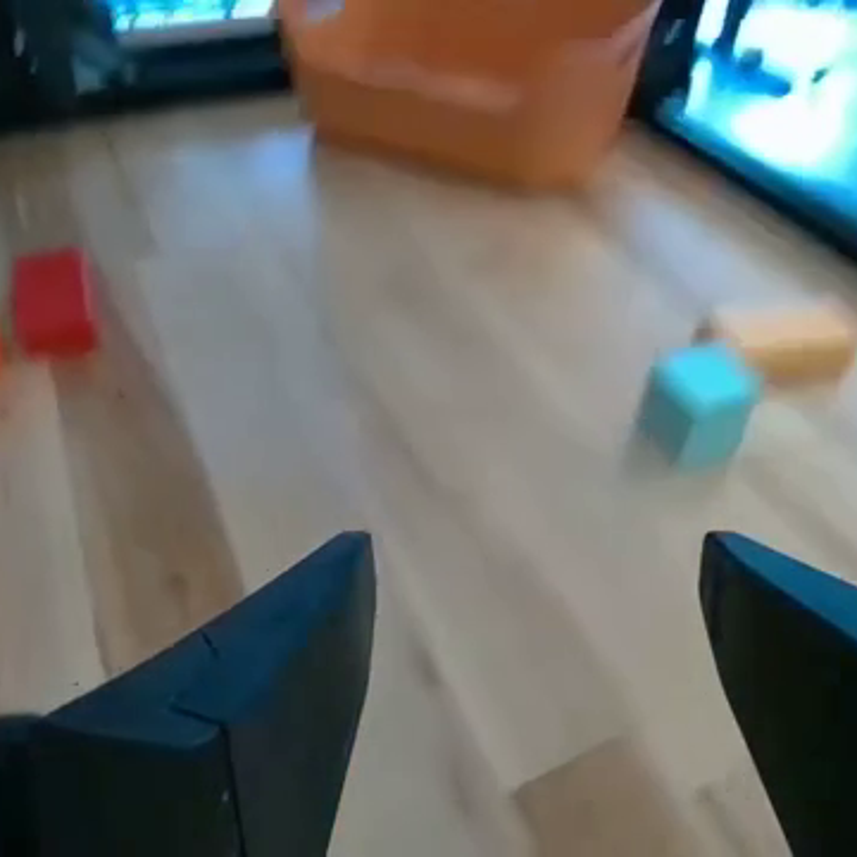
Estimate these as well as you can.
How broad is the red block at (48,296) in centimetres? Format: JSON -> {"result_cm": 3.1}
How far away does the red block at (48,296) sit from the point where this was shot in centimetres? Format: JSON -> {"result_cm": 32.4}
